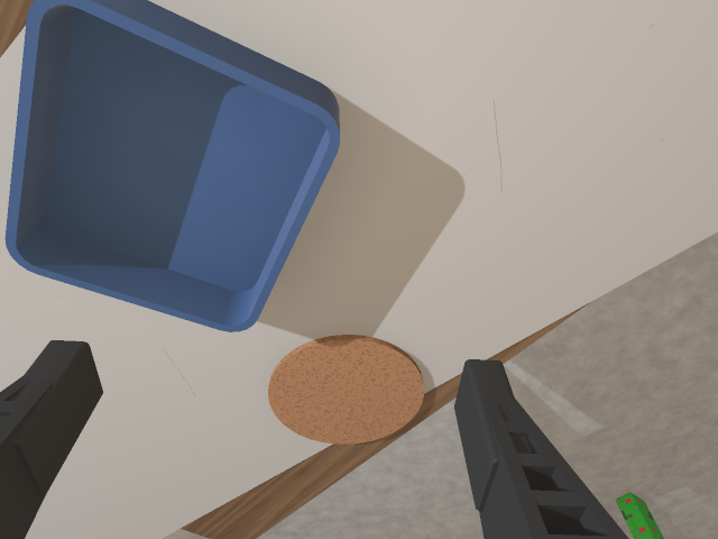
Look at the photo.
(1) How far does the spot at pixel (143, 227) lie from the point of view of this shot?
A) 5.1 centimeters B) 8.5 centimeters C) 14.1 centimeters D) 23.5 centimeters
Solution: D
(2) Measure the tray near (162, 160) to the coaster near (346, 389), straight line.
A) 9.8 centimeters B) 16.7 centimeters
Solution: B
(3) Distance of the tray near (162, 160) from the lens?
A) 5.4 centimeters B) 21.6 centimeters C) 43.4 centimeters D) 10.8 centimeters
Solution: B
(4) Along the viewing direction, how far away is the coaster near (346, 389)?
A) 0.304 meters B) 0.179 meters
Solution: A
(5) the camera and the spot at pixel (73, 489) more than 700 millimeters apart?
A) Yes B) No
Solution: B
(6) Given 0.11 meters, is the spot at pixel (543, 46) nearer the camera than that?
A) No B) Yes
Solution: A
